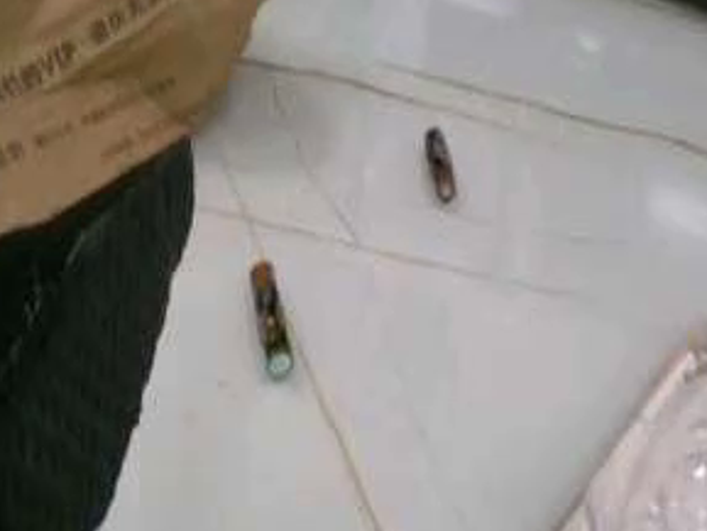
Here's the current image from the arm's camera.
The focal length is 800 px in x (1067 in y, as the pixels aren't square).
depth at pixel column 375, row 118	413 mm
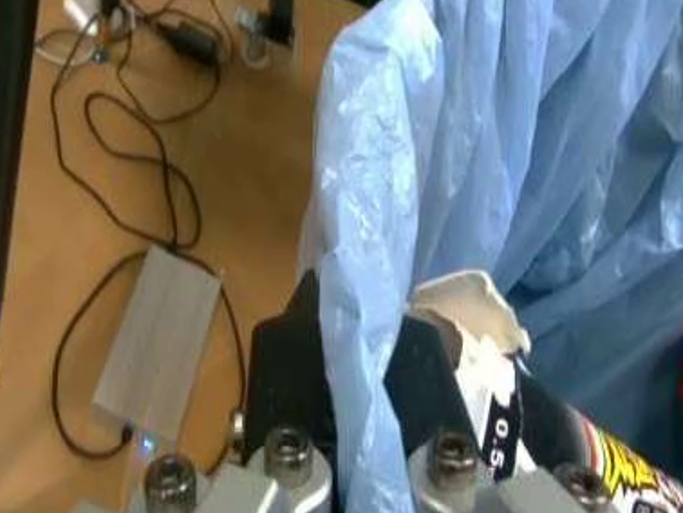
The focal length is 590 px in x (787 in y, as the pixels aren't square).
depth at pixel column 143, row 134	1119 mm
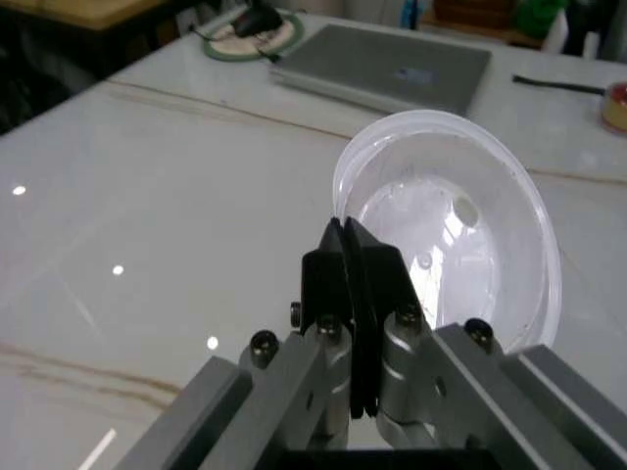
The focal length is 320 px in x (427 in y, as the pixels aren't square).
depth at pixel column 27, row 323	277 mm
